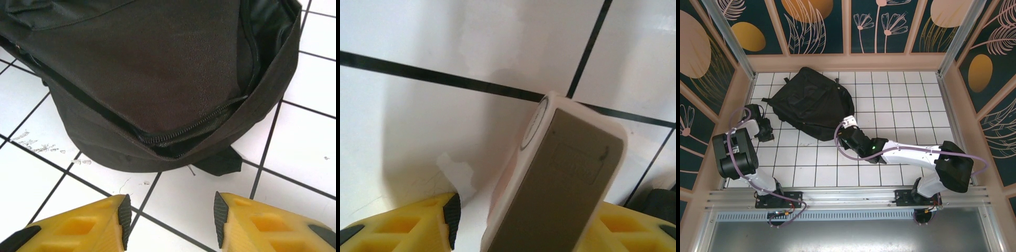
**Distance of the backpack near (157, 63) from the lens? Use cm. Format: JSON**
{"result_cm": 18.0}

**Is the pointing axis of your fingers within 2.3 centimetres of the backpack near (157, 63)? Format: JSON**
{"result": false}

